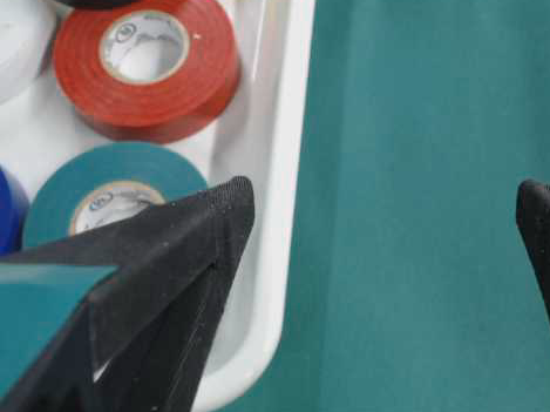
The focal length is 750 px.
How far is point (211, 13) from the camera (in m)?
0.317
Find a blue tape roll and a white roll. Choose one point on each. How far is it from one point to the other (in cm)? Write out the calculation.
Blue tape roll: at (106, 186), depth ≈ 28.6 cm
White roll: at (27, 18), depth ≈ 31.5 cm
Offset across the image ≈ 8.3 cm
Depth offset = 31.5 - 28.6 = 2.9 cm
Distance = sqrt(offset across the image^2 + depth offset^2) = sqrt(8.3^2 + 2.9^2) = 8.8 cm
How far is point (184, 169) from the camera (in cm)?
28.8
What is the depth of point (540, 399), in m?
0.274
